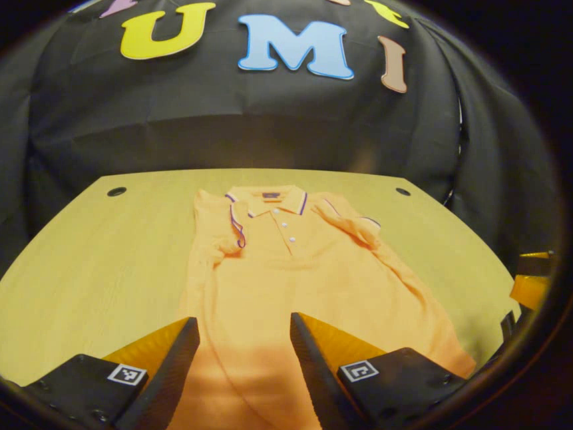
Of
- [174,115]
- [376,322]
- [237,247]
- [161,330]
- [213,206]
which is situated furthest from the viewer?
[174,115]

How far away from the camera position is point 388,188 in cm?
67.6

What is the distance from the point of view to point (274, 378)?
0.156m

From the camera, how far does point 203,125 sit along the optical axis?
57.1cm

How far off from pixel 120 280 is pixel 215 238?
170mm

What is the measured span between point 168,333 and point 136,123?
72.4 cm

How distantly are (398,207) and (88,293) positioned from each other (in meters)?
0.721

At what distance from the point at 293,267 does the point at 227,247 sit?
0.345ft

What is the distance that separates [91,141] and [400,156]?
1.212 metres

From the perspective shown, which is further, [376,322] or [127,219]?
[127,219]

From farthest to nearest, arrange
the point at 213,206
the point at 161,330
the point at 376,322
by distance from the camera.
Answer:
the point at 213,206
the point at 376,322
the point at 161,330

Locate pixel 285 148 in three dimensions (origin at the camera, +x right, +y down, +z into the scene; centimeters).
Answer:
(0.5, -24.8, 66.8)

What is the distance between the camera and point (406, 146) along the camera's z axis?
29.71 inches

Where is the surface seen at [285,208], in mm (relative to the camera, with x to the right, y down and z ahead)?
(-2, -17, 443)

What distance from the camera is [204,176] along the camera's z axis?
575mm

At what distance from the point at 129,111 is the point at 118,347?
2.434ft

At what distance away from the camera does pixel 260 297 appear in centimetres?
25.0

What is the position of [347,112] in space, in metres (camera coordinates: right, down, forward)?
(0.227, -0.393, 0.633)

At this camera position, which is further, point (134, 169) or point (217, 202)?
point (134, 169)

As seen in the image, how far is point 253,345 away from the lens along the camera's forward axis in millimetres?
188

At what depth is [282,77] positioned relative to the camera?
528 mm

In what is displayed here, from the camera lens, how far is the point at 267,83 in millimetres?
534

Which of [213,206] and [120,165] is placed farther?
[120,165]
